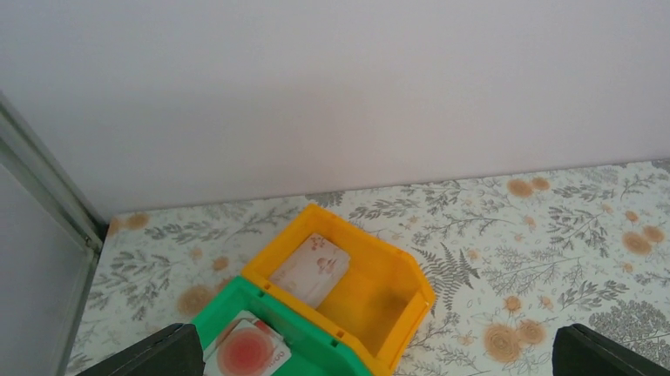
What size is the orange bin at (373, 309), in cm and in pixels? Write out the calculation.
Actual span ≈ 18.2 cm
Edge pixels: (283, 231), (413, 333)
Apparent span = sqrt((413 - 283)^2 + (333 - 231)^2) = 165 px
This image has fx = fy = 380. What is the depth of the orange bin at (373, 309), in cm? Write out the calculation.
Distance from the camera = focal length * actual span / apparent span = 380 * 18.2 / 165 = 41.9 cm
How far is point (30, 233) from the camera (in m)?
0.419
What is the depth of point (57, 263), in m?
0.456
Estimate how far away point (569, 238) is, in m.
0.543
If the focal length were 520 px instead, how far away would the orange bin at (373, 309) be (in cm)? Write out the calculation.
Distance from the camera = focal length * actual span / apparent span = 520 * 18.2 / 165 = 57.4 cm
